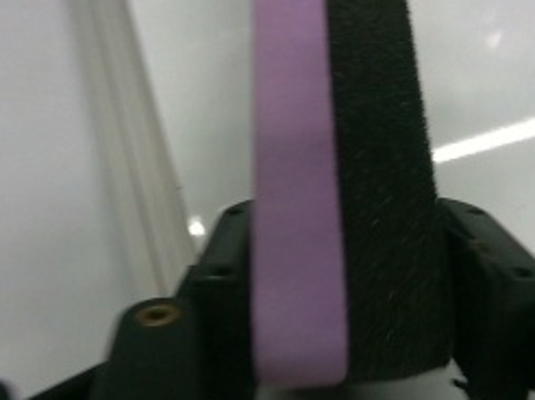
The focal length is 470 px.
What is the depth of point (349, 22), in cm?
9.1
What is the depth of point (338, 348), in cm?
7.4
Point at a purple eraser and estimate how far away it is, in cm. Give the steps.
Location: (299, 268)
Opposite edges: (255, 173), (336, 173)
Apparent size = 336 − 255 = 81 px
True size ≈ 1.4 cm
Distance = focal length × true size ÷ apparent size = 470 × 1.4 ÷ 81 = 8.1 cm
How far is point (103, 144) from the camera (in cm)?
14.4
